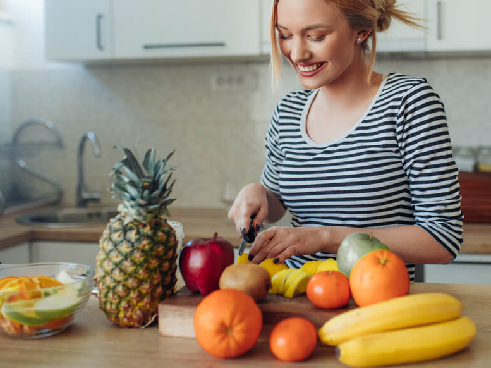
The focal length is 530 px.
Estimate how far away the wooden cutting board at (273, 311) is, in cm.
79.4
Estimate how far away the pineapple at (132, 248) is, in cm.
80.1
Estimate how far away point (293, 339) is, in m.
0.712
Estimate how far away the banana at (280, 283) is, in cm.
86.2
